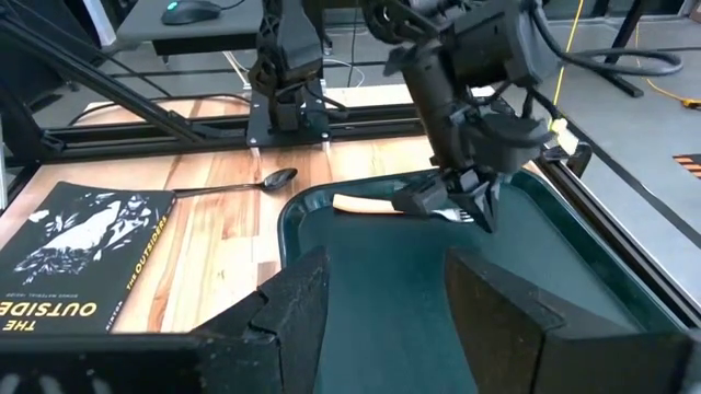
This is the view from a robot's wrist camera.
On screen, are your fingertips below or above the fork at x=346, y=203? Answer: below
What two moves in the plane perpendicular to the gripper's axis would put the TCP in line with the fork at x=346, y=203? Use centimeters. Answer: 2.6 centimeters to the left, then 10.9 centimeters down
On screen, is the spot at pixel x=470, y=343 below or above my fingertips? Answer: below
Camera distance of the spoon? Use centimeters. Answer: 47.9 centimeters
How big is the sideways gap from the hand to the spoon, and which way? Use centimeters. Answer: 12.2 centimeters to the left
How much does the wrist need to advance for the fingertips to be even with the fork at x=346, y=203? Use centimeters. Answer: 31.7 centimeters
